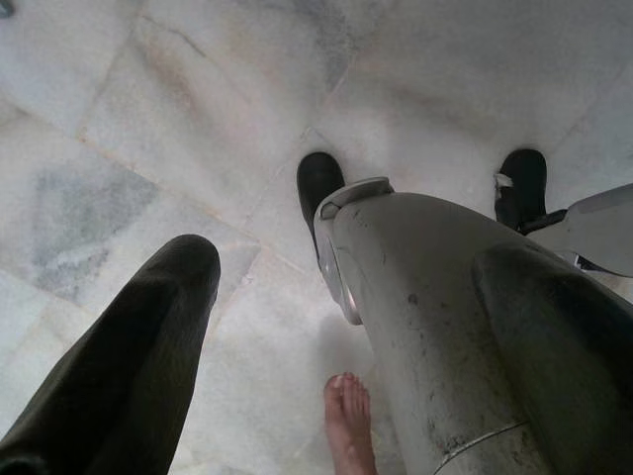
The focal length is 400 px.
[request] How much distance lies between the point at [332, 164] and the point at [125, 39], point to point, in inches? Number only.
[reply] 12.7
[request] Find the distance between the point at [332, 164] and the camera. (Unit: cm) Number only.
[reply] 56.4
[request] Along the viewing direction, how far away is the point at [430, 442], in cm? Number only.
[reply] 9.7
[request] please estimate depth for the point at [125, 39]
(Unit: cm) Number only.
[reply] 53.4
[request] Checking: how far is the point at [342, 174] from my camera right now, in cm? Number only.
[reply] 57.8
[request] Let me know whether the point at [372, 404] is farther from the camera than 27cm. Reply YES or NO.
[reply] YES
